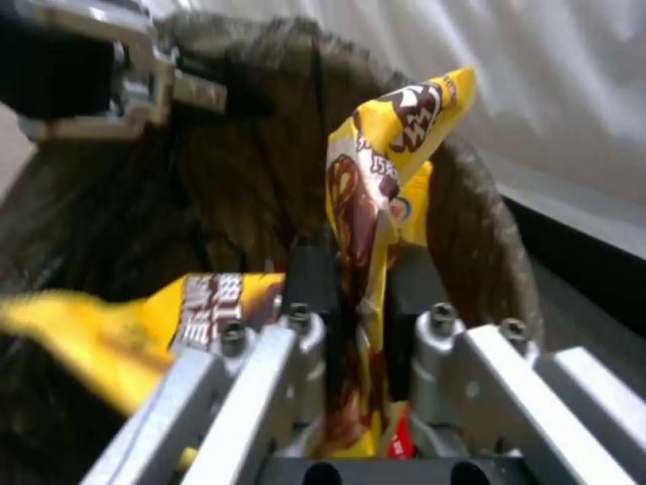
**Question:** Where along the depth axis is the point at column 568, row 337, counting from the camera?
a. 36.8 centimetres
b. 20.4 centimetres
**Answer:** a.

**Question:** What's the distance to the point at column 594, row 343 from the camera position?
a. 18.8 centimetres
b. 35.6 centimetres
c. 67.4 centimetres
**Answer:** b.

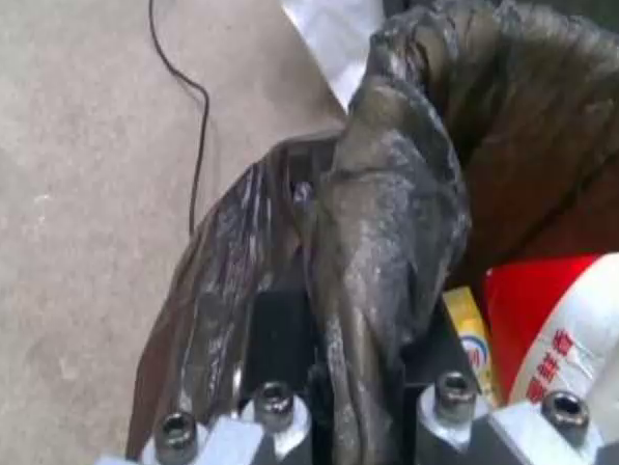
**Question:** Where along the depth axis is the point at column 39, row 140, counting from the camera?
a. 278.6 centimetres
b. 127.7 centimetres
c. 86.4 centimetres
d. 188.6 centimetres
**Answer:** c.

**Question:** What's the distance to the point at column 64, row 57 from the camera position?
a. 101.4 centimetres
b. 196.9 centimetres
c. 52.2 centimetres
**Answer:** a.

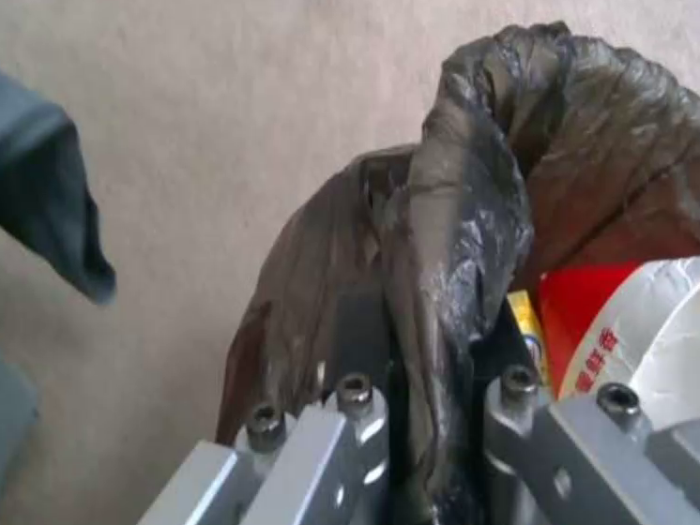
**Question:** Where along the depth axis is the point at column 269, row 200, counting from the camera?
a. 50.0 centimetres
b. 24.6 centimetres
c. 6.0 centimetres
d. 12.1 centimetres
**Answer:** a.

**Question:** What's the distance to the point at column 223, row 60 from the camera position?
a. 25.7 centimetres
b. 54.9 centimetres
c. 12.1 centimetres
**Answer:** b.

